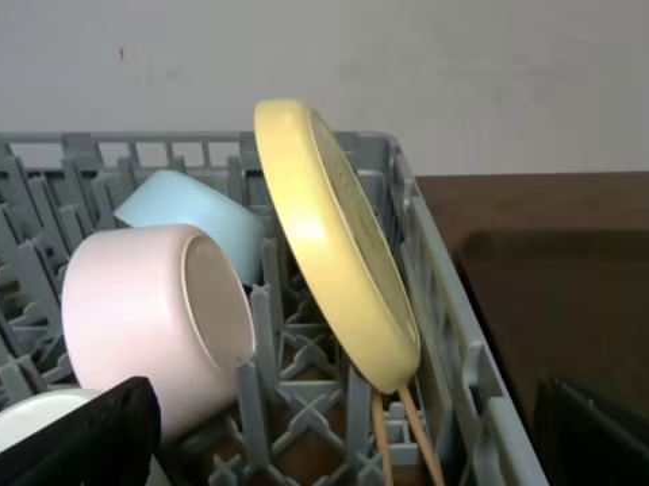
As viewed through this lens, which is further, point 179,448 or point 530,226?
point 530,226

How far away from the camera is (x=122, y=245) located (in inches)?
8.52

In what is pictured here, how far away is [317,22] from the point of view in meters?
0.517

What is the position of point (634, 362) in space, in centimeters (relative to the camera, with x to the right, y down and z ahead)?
(22.9, 8.8, 31.2)

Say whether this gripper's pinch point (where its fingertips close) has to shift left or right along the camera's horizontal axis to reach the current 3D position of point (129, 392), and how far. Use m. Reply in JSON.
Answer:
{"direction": "left", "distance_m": 0.042}

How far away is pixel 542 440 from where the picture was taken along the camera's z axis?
88mm

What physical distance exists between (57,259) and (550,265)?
0.482 metres

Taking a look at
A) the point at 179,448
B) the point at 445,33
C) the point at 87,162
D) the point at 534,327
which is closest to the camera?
the point at 179,448

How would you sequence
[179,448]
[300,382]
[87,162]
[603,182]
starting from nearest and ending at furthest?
1. [179,448]
2. [300,382]
3. [87,162]
4. [603,182]

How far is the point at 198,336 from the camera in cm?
19.8

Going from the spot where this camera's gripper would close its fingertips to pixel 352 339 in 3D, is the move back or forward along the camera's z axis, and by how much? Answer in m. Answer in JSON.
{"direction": "forward", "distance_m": 0.094}

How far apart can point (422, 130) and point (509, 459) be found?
497 mm

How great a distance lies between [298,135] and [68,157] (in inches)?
14.80

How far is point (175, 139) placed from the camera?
478 millimetres

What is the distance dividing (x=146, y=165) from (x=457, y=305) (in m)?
0.402

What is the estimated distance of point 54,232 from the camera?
17.73 inches

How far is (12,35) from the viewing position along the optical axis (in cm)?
51.1

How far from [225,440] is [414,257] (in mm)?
176

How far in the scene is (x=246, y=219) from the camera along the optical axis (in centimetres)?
31.8

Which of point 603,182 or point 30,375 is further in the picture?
point 603,182

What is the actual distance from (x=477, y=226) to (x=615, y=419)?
440 millimetres

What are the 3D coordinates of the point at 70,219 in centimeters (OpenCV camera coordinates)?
(-25.4, -2.4, 44.8)

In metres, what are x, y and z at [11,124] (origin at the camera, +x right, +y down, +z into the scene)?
(-0.390, -0.148, 0.558)

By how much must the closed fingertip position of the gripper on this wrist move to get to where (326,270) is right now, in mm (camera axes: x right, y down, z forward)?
(-2, -22, 87)

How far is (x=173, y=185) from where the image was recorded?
323 mm

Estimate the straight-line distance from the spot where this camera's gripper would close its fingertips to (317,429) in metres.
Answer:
0.185

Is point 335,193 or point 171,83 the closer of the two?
point 335,193
